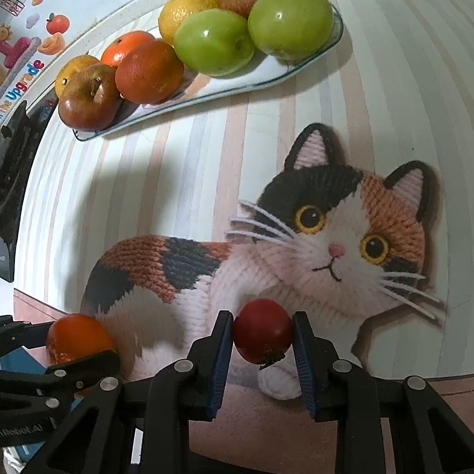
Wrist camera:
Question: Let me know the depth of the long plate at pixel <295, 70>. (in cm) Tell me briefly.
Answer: The long plate at pixel <295, 70> lies at roughly 11.7 cm from the camera.

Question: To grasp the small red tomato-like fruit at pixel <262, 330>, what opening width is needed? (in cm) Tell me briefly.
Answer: The width of the small red tomato-like fruit at pixel <262, 330> is 2.8 cm.

